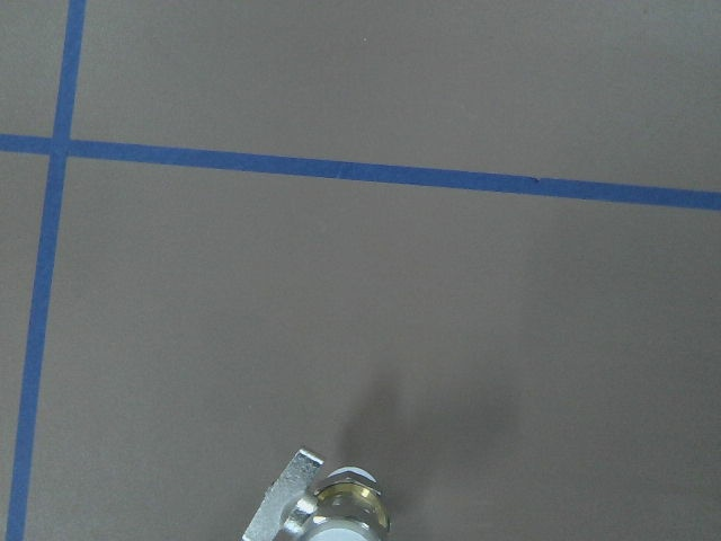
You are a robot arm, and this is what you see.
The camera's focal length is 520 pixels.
**Question:** The spot at [58, 308] is how far from the spot at [187, 65] in centimetres? Number only.
**Answer:** 15.6

**Question:** Camera distance of the spot at [187, 65] in centimetres? Number only.
**Answer:** 29.8

**Question:** How far is the spot at [638, 103] from where the picture was taken in centimetres? Number only.
**Answer:** 28.9

**Question:** Distance of the spot at [60, 88] from the lens in centimetres? Number only.
**Answer:** 30.0

**Question:** Looking at this photo, what's the depth of the spot at [539, 265] in centimetres? Number only.
**Answer:** 28.7

**Question:** depth from camera for the spot at [410, 419]
In centimetres, please. Number only.
**Answer:** 28.5

**Question:** How far is the spot at [58, 308] from me, looking through this camera in centimetres? Number only.
**Answer:** 29.4

**Question:** In this photo, does the spot at [582, 54] lie less than 10 cm from the point the shot was taken from?
**Answer:** No

